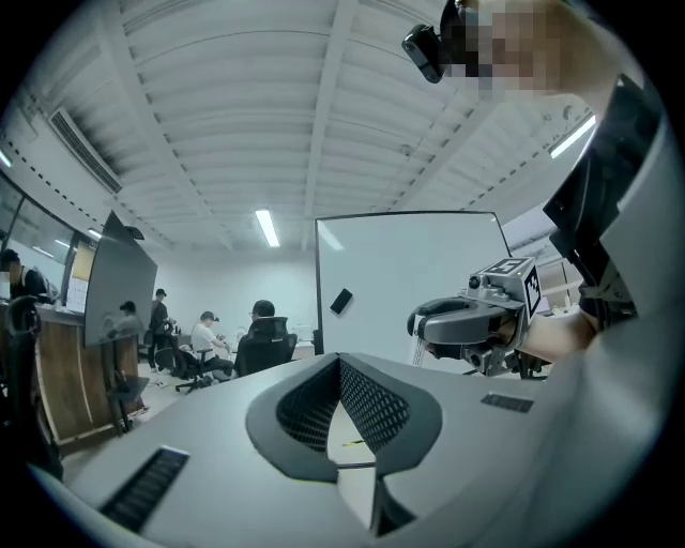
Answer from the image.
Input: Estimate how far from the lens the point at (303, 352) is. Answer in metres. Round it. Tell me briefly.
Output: Somewhere near 1.9 metres.
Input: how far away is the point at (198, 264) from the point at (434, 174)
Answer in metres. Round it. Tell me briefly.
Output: 5.0 metres or so.
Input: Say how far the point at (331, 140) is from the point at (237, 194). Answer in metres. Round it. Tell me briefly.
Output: Just about 1.6 metres.
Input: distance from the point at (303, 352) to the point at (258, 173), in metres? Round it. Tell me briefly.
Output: 2.4 metres
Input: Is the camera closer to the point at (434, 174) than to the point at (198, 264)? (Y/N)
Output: Y
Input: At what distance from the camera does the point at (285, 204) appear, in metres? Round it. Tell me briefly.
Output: Somewhere near 2.5 metres.
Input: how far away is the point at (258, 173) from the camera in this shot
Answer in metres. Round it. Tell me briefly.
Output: Estimated at 1.8 metres.
